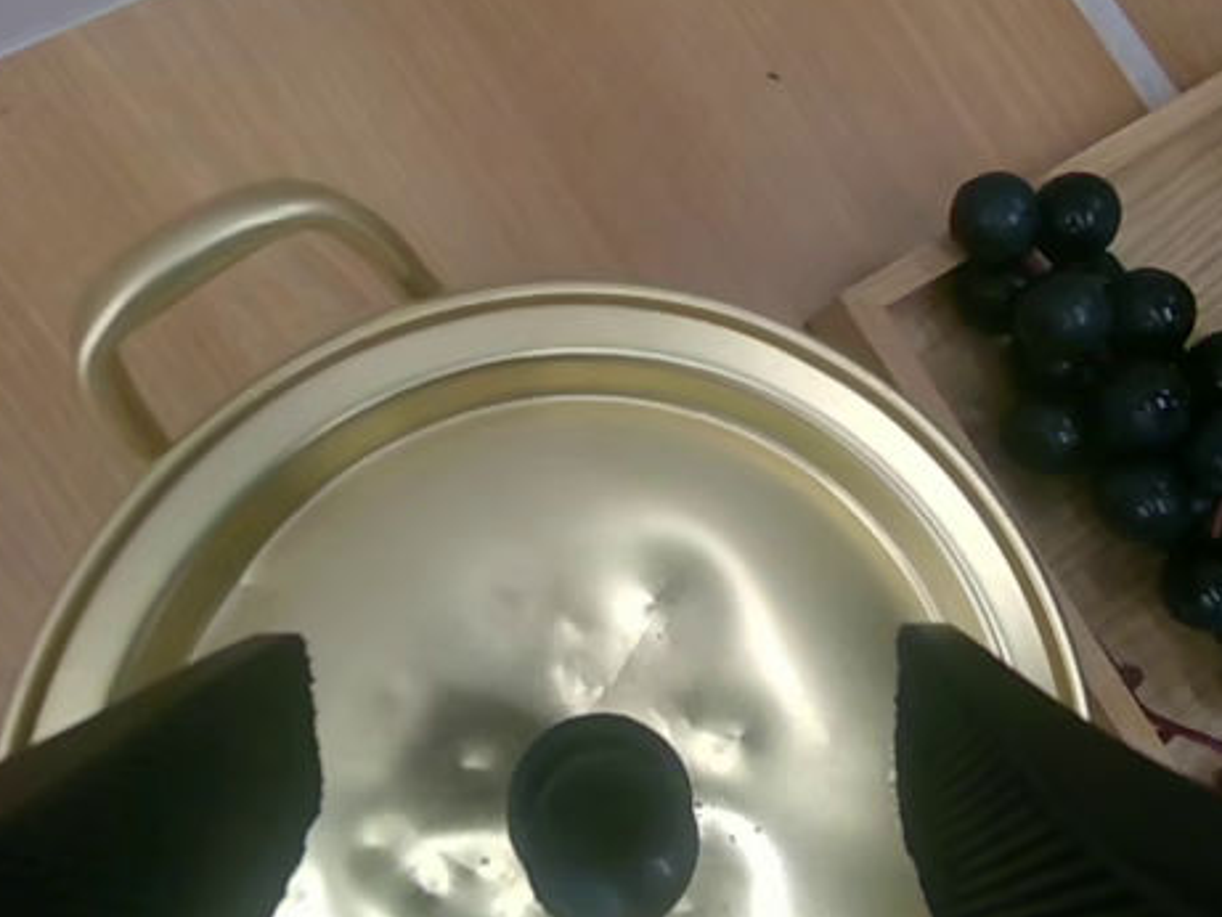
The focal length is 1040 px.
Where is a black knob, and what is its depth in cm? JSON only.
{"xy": [603, 820], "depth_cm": 13.6}
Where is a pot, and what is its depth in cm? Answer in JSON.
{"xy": [889, 552], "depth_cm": 18.4}
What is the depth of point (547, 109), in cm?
25.9
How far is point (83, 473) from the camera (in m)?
0.22
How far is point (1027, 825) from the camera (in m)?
0.08
